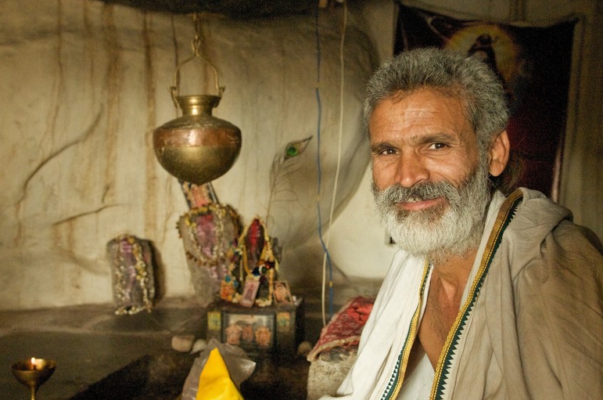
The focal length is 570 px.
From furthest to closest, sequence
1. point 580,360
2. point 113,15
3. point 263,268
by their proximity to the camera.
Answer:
point 113,15 > point 263,268 > point 580,360

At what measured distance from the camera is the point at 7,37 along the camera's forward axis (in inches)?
168

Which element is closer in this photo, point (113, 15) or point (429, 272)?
point (429, 272)

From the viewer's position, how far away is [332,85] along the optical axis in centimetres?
492

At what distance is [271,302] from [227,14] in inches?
96.5

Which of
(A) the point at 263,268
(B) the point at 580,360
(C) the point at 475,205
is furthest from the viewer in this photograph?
(A) the point at 263,268

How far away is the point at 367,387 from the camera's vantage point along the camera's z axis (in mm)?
1834

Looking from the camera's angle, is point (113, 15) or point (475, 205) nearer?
point (475, 205)

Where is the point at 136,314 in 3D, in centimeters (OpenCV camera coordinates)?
(-129, 89, 448)

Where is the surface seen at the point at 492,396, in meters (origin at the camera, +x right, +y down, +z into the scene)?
(0.44, 0.45, 1.31)

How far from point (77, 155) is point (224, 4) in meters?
1.69

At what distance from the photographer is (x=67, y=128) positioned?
4.52m

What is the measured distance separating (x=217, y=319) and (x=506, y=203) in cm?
231

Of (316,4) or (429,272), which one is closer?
(429,272)

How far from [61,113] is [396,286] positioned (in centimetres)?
349

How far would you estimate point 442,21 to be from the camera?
16.4ft

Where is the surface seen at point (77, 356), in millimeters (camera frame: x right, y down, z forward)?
(-1363, 950, 3499)

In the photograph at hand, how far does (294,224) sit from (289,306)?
1640 millimetres

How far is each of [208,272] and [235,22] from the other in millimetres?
2085

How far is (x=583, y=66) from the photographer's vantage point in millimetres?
4898

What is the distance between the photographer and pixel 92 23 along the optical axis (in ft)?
14.7

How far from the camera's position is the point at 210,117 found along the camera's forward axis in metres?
3.04

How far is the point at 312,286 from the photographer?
529cm
